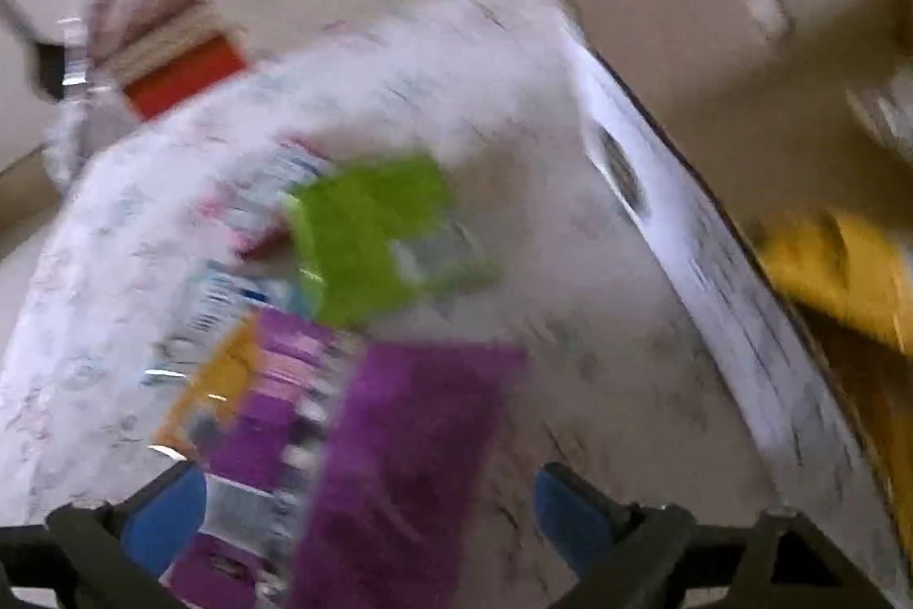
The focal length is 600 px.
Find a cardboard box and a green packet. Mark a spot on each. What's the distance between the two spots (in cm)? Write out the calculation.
Cardboard box: at (747, 98), depth ~ 20.6 cm
Green packet: at (379, 239), depth ~ 23.5 cm
Offset in the image plane ~ 17.0 cm
Depth offset = 23.5 - 20.6 = 2.9 cm
Straight-line distance = sqrt(offset in the image plane**2 + depth offset**2) = sqrt(17.0**2 + 2.9**2) = 17.2 cm
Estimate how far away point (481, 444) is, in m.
0.193
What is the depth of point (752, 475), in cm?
15.2
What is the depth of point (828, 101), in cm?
19.0
